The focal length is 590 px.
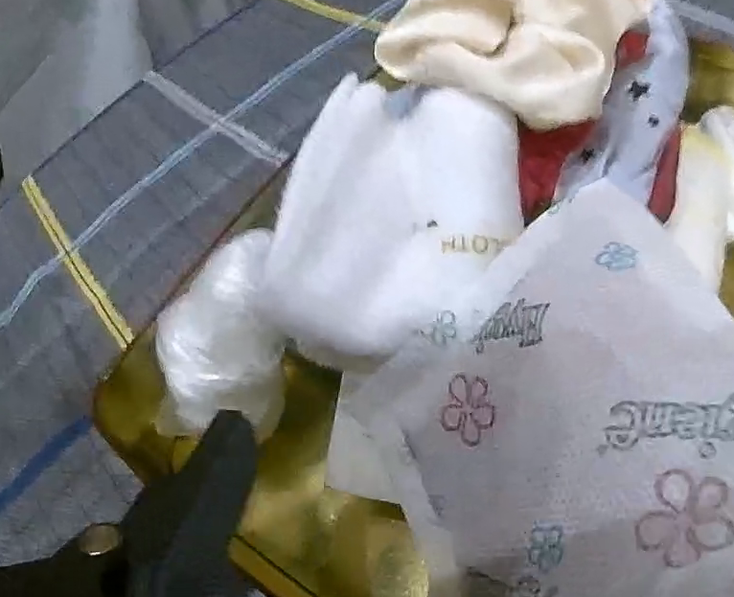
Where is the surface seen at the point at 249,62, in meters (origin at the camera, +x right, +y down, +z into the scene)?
(-0.074, -0.143, 0.337)

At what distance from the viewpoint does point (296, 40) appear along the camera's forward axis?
33.8 cm

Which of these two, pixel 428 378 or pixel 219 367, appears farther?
pixel 219 367

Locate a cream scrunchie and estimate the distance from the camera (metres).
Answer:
(522, 19), 0.149 metres

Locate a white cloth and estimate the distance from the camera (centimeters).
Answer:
(398, 230), 14.5 centimeters

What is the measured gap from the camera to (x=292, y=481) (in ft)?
0.60

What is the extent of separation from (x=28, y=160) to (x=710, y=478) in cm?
82.8

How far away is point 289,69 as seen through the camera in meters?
0.32

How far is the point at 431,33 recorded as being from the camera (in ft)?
0.49

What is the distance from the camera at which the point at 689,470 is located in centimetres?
7.1

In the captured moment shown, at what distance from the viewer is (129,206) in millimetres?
289

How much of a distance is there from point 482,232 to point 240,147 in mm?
190

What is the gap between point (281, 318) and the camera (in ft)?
0.46

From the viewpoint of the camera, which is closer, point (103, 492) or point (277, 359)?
point (277, 359)

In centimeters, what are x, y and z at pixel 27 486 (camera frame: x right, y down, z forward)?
(-14.1, 7.8, 20.5)

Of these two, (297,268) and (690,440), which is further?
(297,268)

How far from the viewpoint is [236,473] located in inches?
3.75

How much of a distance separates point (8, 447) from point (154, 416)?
0.11 meters

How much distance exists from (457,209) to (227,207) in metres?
0.15

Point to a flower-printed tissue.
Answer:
(628,441)
